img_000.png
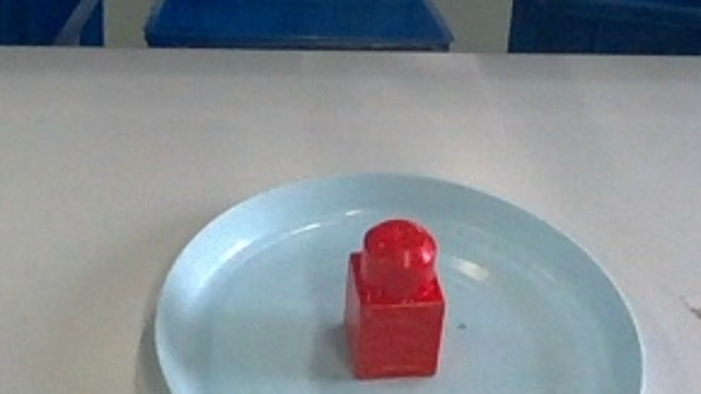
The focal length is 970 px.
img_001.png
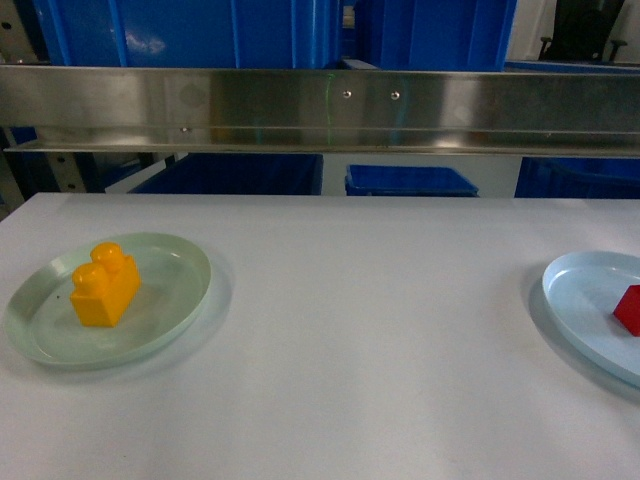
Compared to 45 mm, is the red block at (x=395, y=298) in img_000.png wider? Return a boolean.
False
